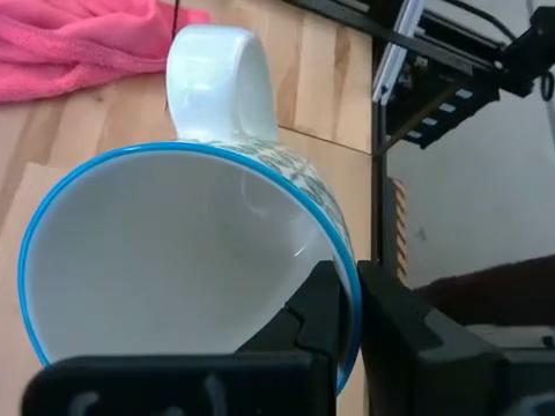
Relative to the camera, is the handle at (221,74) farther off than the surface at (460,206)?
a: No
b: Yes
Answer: a
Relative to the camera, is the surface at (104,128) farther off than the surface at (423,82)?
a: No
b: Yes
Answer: a
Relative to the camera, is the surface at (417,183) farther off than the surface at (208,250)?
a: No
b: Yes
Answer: b
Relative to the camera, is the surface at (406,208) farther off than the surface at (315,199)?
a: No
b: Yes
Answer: b
